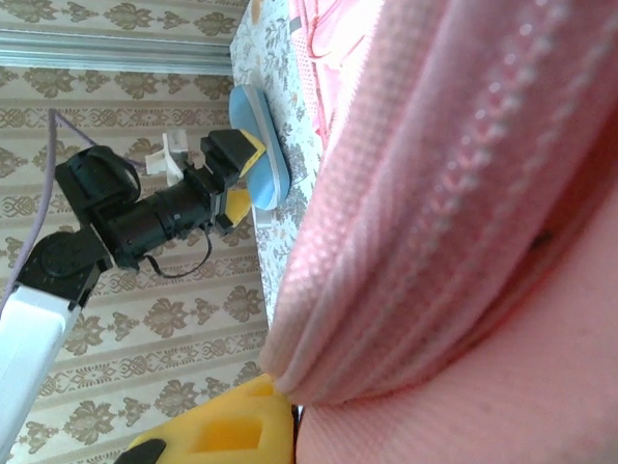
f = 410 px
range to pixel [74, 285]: 15.1 inches
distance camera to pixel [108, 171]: 17.1 inches
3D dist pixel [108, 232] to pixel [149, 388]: 14.6 inches
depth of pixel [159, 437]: 2.5 inches
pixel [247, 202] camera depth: 22.3 inches
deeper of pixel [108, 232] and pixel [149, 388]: pixel [149, 388]
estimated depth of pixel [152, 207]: 17.5 inches
